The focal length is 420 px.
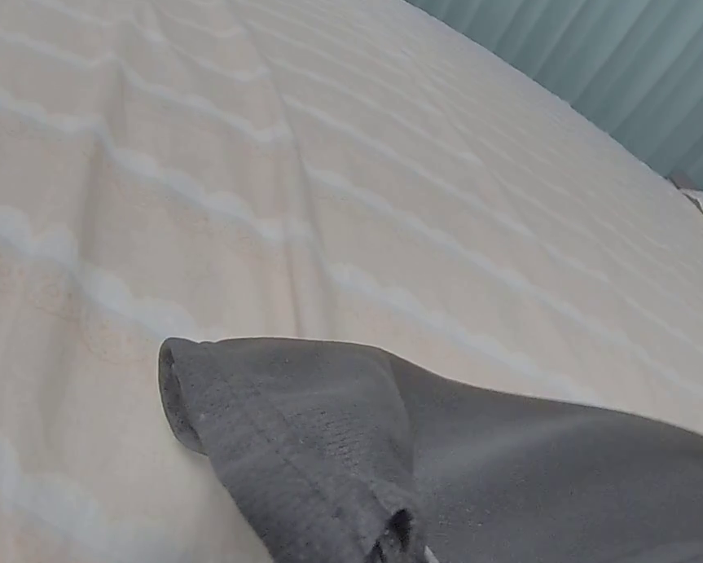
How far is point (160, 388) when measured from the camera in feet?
0.412

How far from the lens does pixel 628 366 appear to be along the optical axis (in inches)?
11.27

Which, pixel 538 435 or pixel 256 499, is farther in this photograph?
pixel 538 435

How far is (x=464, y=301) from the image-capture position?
0.799ft

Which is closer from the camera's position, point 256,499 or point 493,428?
point 256,499

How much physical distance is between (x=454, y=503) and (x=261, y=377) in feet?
0.296

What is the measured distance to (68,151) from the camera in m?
0.180

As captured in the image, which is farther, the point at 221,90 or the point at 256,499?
the point at 221,90

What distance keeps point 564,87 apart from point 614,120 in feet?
0.813

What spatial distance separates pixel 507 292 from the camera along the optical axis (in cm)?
27.2

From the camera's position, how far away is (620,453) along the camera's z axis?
0.646 feet

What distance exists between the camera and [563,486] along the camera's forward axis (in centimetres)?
16.8

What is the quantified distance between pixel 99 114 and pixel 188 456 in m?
0.193

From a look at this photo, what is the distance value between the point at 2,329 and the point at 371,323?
152mm

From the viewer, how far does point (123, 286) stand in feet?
0.492

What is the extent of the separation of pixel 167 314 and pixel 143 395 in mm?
35

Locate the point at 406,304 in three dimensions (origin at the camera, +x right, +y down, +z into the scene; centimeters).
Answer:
(2.9, 1.2, 21.9)

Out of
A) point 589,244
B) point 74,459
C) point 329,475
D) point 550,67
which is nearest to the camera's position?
point 329,475

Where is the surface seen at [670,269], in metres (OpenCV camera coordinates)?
(0.462, -0.023, 0.525)

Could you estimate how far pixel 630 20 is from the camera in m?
1.194

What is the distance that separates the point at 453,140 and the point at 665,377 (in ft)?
0.976

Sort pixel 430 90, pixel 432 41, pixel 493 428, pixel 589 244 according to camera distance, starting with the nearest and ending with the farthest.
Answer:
pixel 493 428 → pixel 589 244 → pixel 430 90 → pixel 432 41

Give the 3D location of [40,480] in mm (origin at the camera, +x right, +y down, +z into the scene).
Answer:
(-89, 55, 96)
